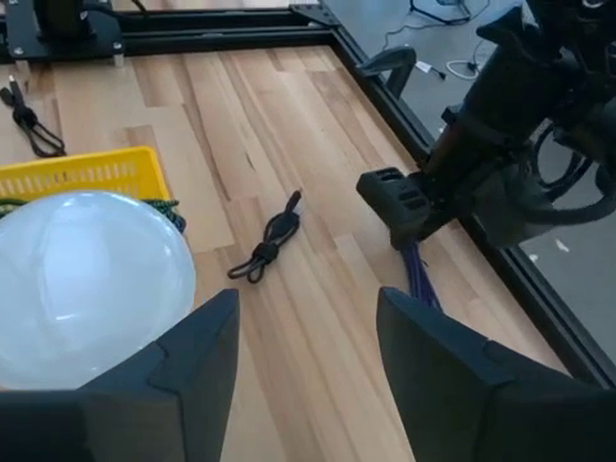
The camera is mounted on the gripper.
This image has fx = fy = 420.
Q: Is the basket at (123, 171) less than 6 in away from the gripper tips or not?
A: Nope.
